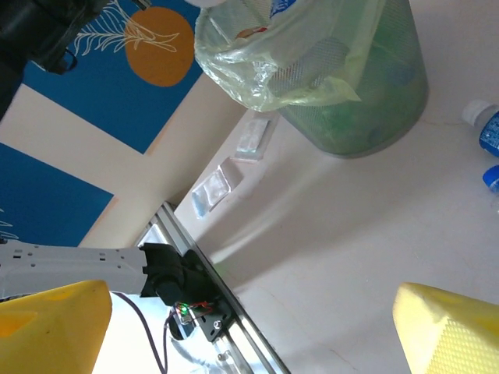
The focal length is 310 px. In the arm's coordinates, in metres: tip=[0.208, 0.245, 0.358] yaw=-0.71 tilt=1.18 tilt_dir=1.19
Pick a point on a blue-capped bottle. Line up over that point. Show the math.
Blue-capped bottle: at (480, 113)
Spot straight below the gripper: (450, 367)
Error right in the picture: about 0.124 m
Error up in the picture: about 0.259 m
Picture right, in the arm's axes = (cos(yaw), sin(yaw)) = (cos(-0.71), sin(-0.71)) = (0.758, -0.652)
Picture up, in the arm's axes = (-sin(yaw), cos(yaw)) = (0.652, 0.758)
Move = error right * picture right + error up * picture up = 0.124 * (0.758, -0.652) + 0.259 * (0.652, 0.758) = (0.263, 0.115) m
New position = tip + move = (0.208, 0.245) + (0.263, 0.115) = (0.471, 0.360) m
Distance to move = sqrt(0.263^2 + 0.115^2) = 0.287 m
Lined up to begin with (within 0.02 m)? 0.287 >= 0.02, so no
